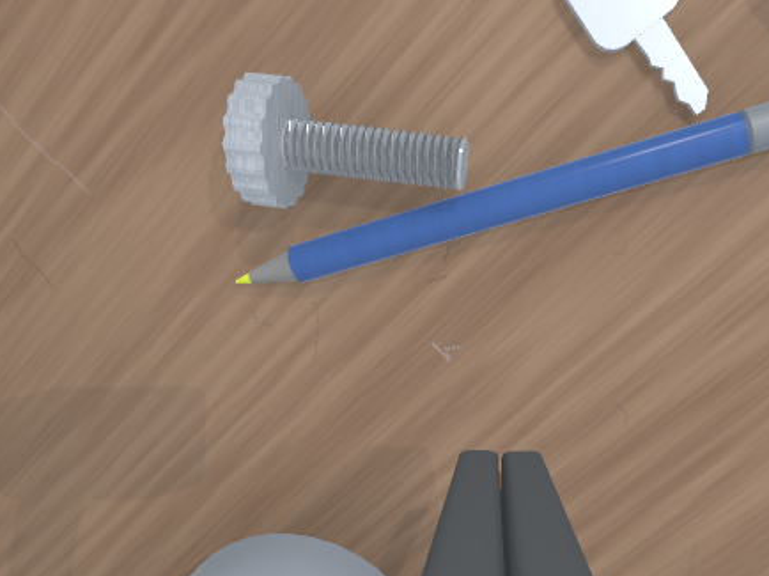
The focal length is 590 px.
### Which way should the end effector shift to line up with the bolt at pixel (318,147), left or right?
left

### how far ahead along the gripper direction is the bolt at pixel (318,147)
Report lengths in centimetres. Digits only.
4.8

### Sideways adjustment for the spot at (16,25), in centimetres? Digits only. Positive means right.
-12.1

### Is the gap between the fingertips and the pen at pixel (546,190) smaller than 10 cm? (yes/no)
yes

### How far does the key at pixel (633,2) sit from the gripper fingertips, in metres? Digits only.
0.106

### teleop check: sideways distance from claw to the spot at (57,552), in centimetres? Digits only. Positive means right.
-13.9

